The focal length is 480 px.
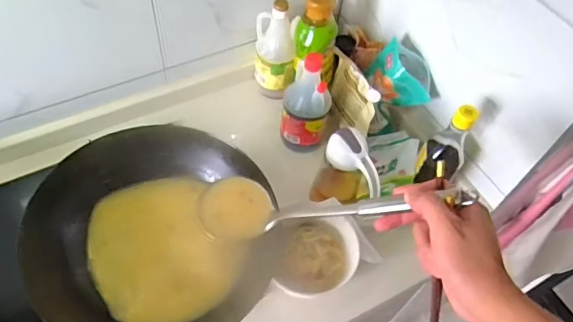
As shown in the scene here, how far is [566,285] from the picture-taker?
1770 millimetres

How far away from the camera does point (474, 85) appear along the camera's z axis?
822 millimetres

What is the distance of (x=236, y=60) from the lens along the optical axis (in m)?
1.036

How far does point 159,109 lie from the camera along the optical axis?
999 millimetres

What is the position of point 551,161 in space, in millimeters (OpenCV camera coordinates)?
(503, 0, 924)

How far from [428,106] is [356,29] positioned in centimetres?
23.1

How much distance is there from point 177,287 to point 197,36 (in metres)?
0.554

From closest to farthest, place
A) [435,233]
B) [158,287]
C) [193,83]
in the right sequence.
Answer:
[435,233], [158,287], [193,83]

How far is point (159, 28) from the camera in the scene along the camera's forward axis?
922 millimetres

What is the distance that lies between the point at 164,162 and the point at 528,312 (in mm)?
503

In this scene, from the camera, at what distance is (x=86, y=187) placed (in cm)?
65.3

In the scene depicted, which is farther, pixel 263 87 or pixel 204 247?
pixel 263 87

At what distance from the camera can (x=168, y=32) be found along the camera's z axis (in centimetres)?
94.5

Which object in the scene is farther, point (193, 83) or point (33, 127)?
point (193, 83)

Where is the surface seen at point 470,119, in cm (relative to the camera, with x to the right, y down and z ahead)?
(27.6, -6.3, 72.9)

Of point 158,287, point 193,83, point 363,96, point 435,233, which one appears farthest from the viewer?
point 193,83

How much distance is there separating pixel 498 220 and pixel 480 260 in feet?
2.366

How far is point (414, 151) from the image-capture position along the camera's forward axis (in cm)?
88.0

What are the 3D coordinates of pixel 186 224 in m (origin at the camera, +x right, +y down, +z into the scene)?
(-0.145, 0.092, 0.691)

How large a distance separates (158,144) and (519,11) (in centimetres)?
55.6

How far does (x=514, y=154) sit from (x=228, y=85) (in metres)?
0.580

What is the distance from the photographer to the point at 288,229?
81.6cm

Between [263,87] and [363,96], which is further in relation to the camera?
[263,87]
